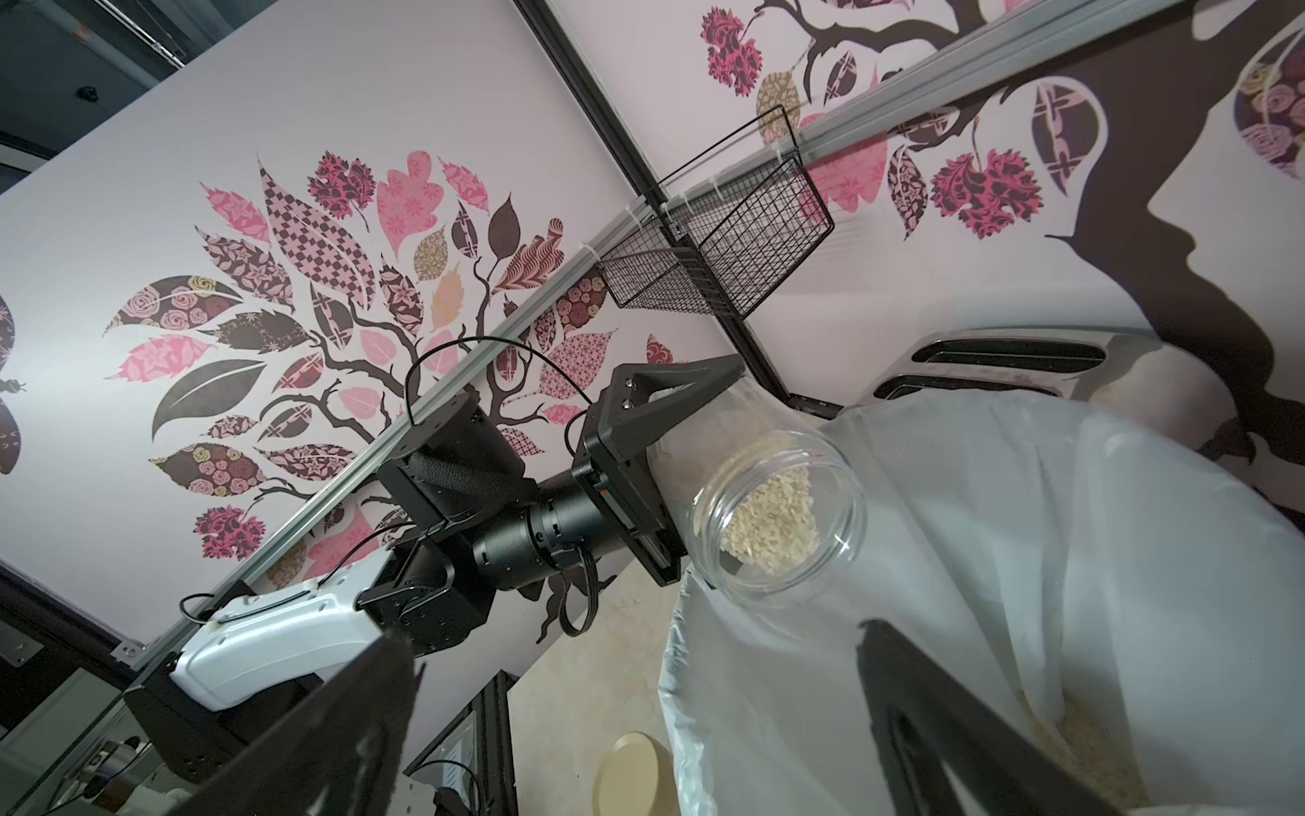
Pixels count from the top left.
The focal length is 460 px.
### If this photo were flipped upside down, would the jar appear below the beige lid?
yes

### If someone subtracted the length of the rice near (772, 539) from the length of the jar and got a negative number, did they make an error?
yes

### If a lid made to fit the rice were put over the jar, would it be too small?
yes

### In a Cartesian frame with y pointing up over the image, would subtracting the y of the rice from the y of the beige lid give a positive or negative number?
negative

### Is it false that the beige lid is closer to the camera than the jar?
yes

